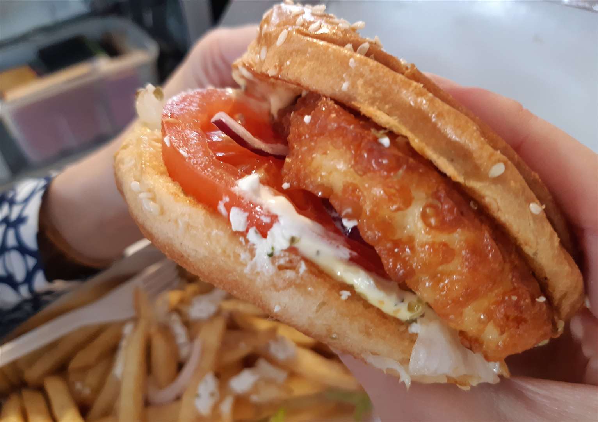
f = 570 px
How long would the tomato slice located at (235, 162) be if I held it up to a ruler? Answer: 7.0 cm
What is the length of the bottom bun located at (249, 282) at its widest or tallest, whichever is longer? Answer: 10.5 cm
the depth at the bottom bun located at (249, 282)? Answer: 13.8 cm
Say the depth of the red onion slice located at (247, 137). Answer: 15.1 cm
